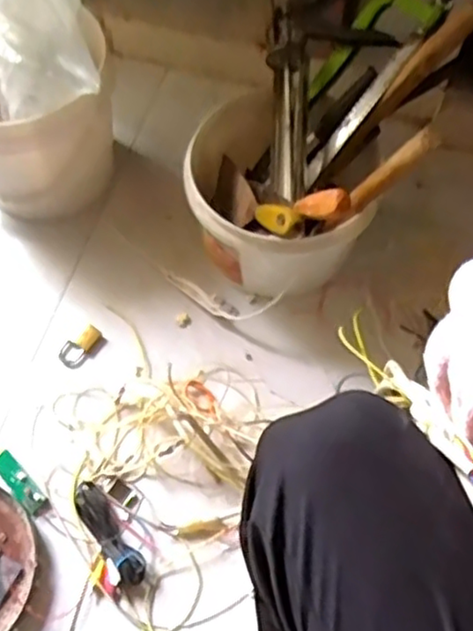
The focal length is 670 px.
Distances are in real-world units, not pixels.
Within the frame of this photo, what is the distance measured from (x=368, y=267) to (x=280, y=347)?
159 mm

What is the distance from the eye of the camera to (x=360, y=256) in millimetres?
890

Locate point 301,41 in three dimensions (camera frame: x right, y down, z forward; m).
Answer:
(0.074, -0.312, 0.773)

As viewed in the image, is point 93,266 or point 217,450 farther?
point 93,266

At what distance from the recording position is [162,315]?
860mm

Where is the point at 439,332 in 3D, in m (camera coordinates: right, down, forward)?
(0.136, 0.012, 0.458)

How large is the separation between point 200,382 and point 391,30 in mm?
457

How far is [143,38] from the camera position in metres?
0.958

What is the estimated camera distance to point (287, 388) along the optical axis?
82.1 centimetres

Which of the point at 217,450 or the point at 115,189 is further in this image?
the point at 115,189

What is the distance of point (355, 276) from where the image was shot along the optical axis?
2.902 ft

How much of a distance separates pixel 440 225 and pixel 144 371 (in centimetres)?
46.6

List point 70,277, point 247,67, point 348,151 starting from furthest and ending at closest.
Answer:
point 247,67, point 70,277, point 348,151

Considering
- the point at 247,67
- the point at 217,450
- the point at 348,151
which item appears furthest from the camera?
the point at 247,67

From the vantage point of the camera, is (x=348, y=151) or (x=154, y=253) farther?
(x=154, y=253)

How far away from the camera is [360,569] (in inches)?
14.08

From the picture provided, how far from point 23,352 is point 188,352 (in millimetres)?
207

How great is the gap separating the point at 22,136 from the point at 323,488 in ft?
1.854

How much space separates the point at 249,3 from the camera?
991mm

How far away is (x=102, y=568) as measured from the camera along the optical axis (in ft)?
2.330

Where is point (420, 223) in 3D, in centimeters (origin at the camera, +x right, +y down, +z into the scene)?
(25.3, -12.7, 94.0)

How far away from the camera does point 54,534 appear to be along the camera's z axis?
2.406ft

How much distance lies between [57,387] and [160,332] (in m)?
0.143
